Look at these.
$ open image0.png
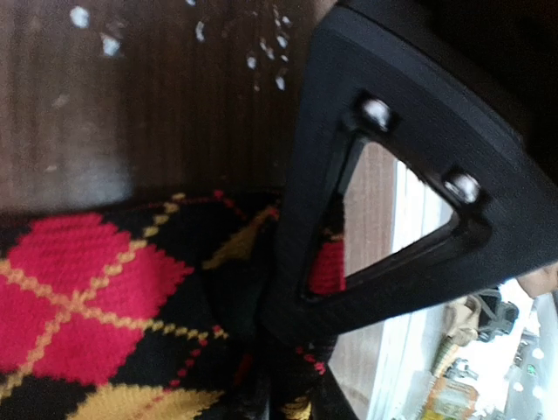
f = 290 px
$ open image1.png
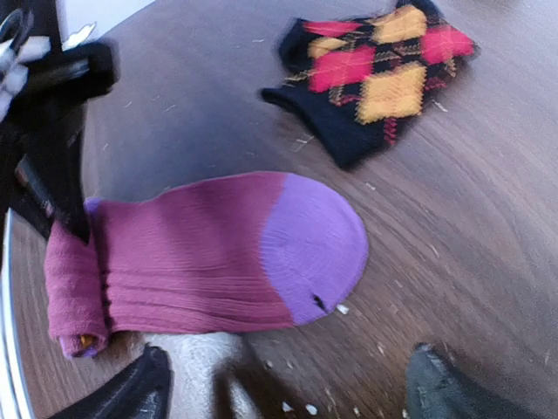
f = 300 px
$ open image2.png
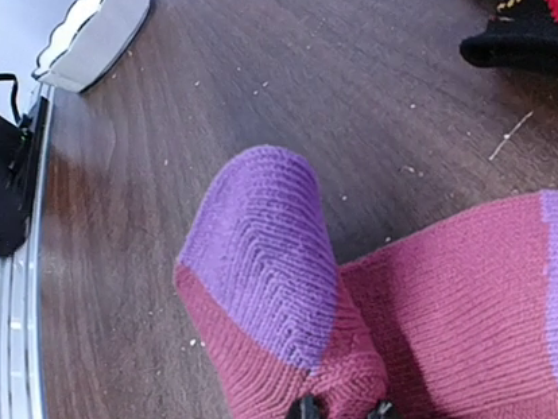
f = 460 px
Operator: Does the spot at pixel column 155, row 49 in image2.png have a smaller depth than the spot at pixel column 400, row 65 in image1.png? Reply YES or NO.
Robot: NO.
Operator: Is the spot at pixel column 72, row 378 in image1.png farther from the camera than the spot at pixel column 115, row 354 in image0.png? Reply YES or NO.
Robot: YES.
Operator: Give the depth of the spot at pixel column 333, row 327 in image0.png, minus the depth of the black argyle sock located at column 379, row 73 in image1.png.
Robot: -8.8 centimeters.
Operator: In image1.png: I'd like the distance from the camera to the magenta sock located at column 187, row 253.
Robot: Around 13.2 centimeters.
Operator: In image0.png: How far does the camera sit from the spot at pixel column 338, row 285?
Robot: Around 7.8 centimeters.
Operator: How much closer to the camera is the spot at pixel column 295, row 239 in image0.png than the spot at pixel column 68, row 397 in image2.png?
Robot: 12.7 centimeters.
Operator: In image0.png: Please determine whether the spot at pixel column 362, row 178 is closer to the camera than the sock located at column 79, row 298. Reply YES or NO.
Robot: NO.
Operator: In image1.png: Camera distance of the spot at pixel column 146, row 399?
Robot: Around 7.8 centimeters.
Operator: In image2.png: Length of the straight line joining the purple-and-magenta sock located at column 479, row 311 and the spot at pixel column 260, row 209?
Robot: Around 5.1 centimeters.
